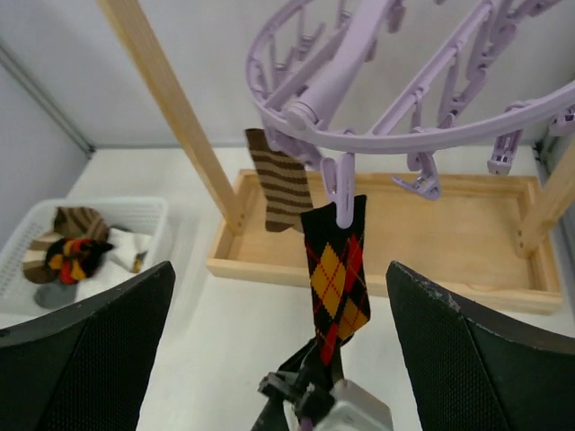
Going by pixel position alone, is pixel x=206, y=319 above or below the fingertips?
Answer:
Below.
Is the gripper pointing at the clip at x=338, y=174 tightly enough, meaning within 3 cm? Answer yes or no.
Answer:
No.
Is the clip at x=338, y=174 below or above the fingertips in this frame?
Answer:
Above.
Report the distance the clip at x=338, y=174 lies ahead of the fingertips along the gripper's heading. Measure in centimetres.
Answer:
11.9 cm.
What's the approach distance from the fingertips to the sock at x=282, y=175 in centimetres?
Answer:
23.4 cm.
